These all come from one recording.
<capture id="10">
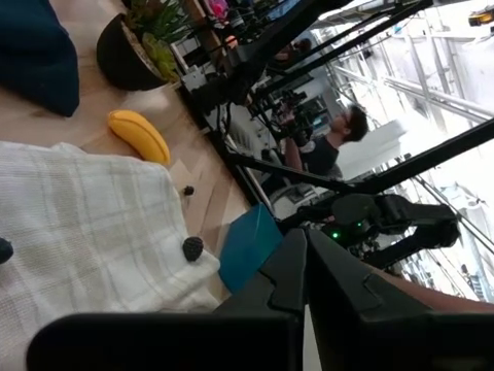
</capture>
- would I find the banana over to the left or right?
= left
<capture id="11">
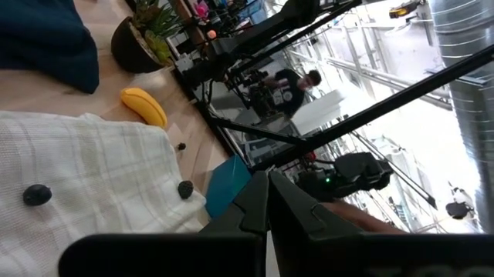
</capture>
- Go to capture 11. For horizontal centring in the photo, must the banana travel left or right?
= right
